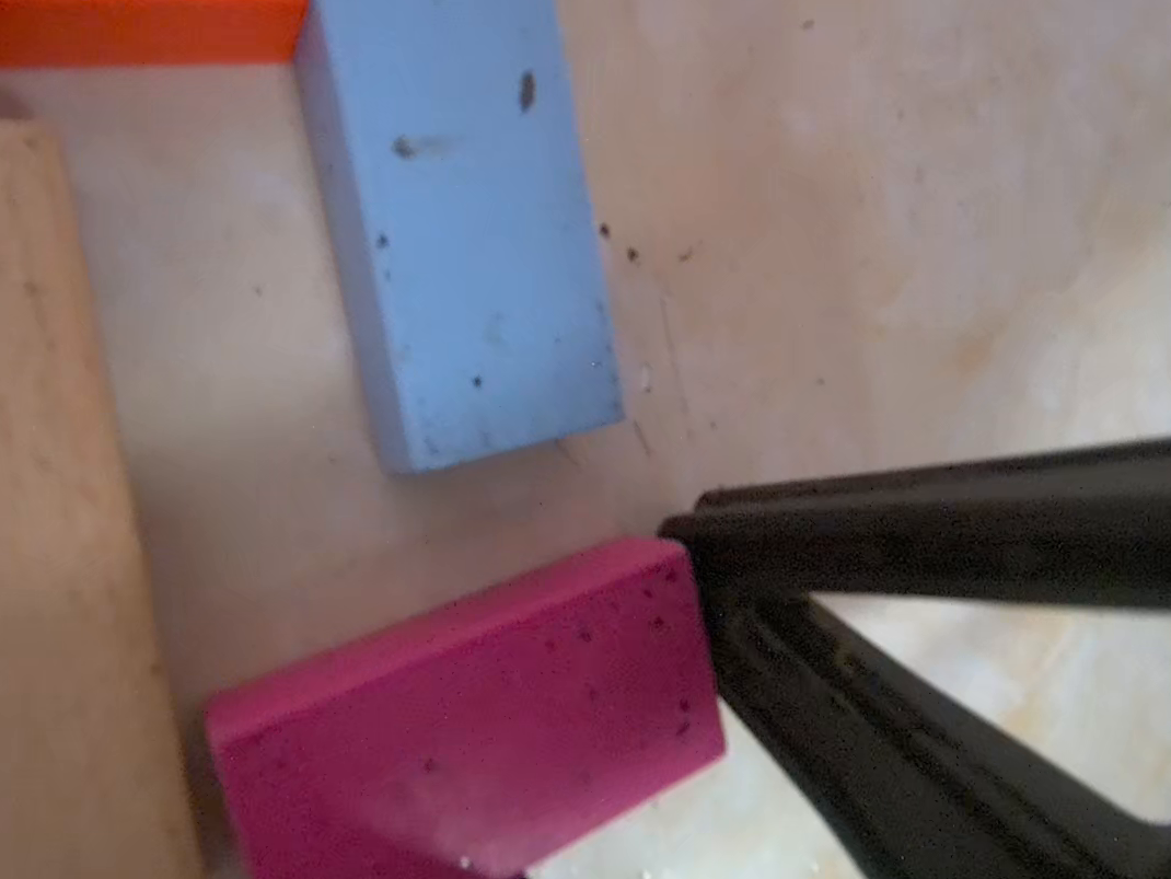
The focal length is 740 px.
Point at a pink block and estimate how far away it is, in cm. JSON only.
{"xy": [426, 758], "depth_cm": 8.0}
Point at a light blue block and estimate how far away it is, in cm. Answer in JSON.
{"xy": [433, 73], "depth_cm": 8.0}
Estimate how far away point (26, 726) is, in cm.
6.6
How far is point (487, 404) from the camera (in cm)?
8.3
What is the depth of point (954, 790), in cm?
7.4
